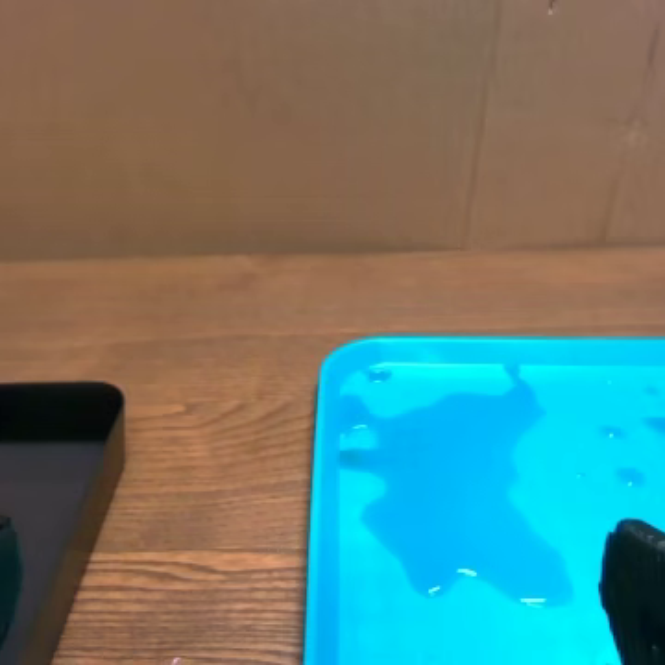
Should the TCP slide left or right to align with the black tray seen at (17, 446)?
My answer: left.
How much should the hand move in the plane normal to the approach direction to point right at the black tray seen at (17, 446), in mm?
Move 179 millimeters left and 148 millimeters down.
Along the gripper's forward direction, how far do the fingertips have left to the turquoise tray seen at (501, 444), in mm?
Estimated 219 millimeters.
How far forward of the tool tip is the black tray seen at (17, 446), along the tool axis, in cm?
About 22.4 centimeters, forward only.
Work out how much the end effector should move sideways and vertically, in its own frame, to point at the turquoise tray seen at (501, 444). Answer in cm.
You'd move 11.1 centimeters right and 14.2 centimeters down.
